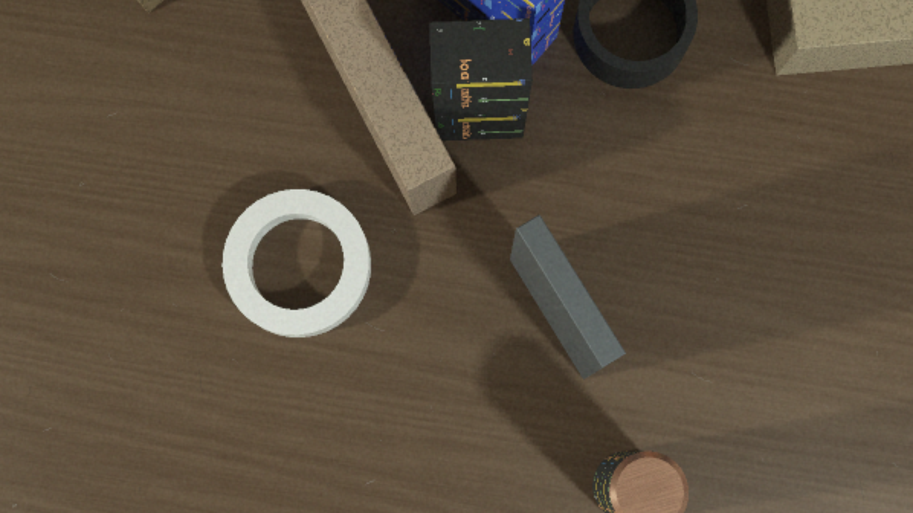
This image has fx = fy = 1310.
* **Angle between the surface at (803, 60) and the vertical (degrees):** 0 deg
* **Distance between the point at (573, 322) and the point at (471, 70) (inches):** 7.3 in
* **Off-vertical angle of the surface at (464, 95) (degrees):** 0 deg
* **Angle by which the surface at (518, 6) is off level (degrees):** 90 deg
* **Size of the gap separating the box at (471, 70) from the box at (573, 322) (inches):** 3.5 in
